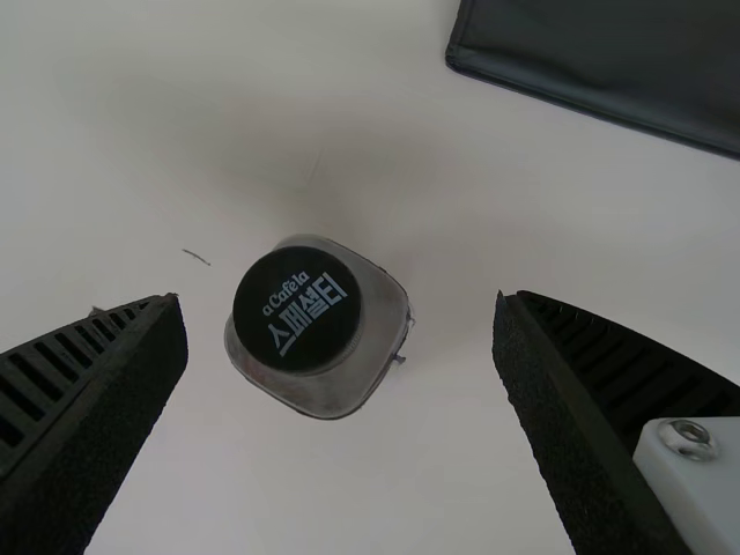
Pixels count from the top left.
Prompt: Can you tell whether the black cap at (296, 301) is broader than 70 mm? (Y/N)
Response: N

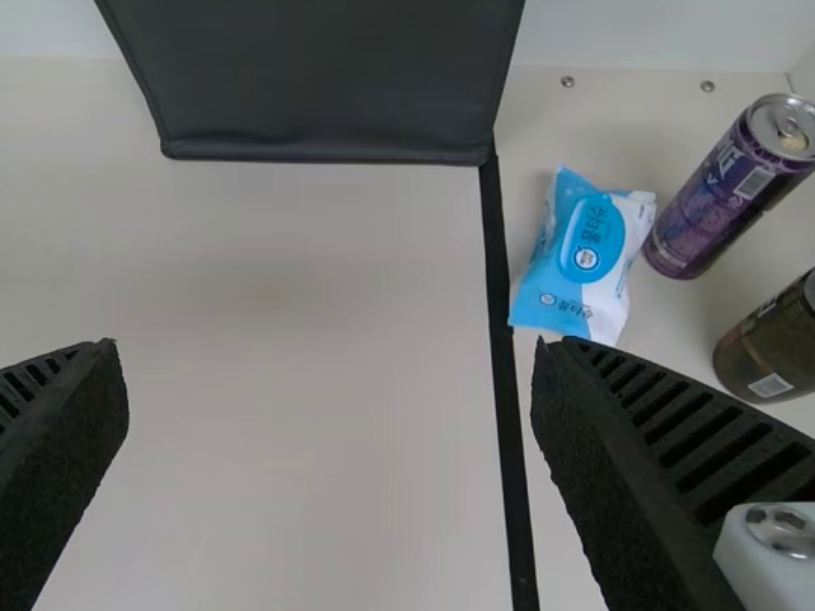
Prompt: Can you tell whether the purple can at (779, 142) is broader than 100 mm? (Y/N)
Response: N

